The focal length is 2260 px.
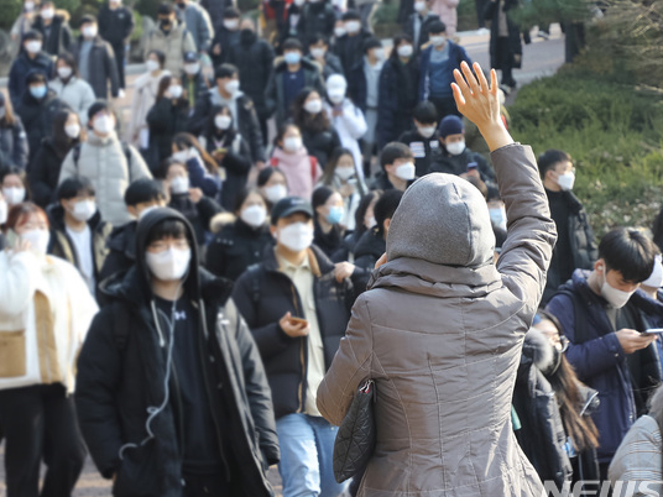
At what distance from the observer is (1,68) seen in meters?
50.8

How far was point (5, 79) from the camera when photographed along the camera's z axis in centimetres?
4768

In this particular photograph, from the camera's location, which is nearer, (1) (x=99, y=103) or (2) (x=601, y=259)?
(2) (x=601, y=259)

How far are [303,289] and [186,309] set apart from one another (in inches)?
82.6

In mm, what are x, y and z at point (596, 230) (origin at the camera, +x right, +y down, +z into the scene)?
(2678, -181, 22862)

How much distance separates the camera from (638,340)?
1037cm

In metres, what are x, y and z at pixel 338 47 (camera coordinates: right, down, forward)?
(0.10, -3.07, 34.60)

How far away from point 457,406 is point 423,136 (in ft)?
42.2

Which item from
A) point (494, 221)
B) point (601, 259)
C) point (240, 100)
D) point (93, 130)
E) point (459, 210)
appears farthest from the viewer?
point (240, 100)

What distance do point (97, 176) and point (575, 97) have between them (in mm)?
8624

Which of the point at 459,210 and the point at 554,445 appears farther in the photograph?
the point at 554,445

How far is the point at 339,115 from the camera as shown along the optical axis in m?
26.8

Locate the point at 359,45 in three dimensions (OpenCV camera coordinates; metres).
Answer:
(0.42, -3.03, 33.78)

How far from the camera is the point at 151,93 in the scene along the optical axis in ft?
92.4

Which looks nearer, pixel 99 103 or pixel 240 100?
pixel 99 103

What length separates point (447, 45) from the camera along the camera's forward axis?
78.5 feet

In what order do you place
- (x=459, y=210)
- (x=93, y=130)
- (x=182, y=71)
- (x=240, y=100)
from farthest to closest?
(x=182, y=71) → (x=240, y=100) → (x=93, y=130) → (x=459, y=210)

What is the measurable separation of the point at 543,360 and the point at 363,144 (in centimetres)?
2005

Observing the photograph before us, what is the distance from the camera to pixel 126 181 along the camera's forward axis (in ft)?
67.0

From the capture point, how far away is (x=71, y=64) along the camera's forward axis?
2853cm

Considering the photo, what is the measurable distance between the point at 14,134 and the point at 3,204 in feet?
33.4

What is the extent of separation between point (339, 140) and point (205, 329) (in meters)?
15.3

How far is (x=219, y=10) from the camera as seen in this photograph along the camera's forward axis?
42320 millimetres
